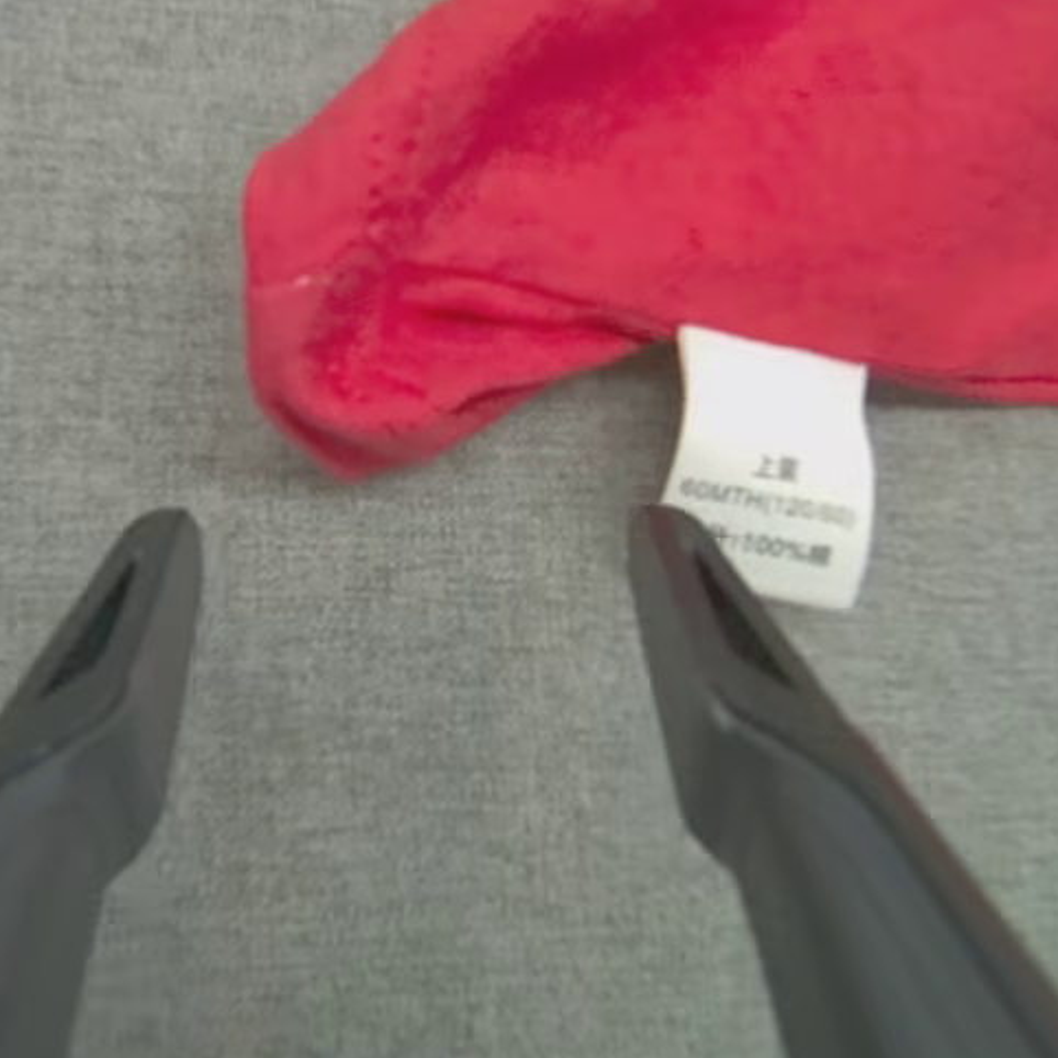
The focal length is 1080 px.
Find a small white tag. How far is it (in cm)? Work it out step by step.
Position in the image: (775, 473)
Edges: (675, 459), (872, 478)
Span in pixels = sqrt((872 - 675)^2 + (478 - 459)^2) = 198 px
Actual span ≈ 2.4 cm
Depth = focal length * actual span / span in pixels = 1080 * 2.4 / 198 = 13.1 cm
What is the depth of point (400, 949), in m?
0.116
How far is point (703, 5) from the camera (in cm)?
13.6
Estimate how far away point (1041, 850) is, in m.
0.133
